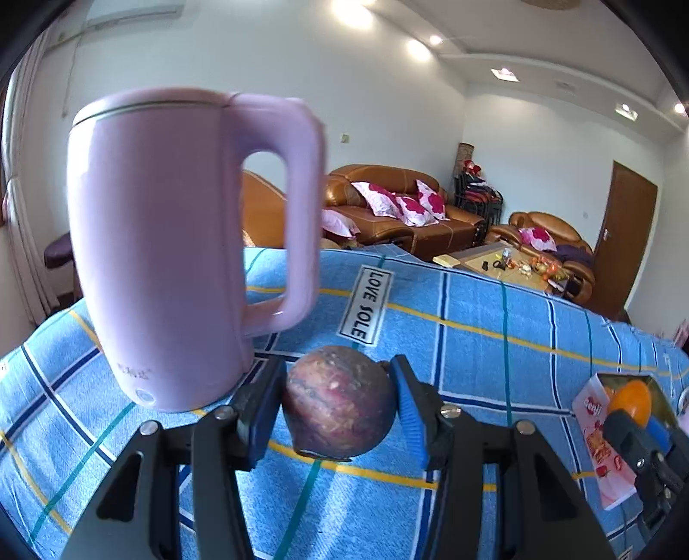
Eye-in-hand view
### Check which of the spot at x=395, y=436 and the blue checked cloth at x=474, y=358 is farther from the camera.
The blue checked cloth at x=474, y=358

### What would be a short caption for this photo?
Gripper holding a round fruit

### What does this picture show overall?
A robot gripper holds a round purple-brown fruit above a table with a blue checked cloth, beside a tall pale purple jug, with brown sofas in the room behind.

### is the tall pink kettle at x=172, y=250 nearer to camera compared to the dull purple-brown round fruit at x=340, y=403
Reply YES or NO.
NO

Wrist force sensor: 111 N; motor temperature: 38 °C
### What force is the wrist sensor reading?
111 N

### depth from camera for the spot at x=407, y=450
About 6.2 in

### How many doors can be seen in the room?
One door

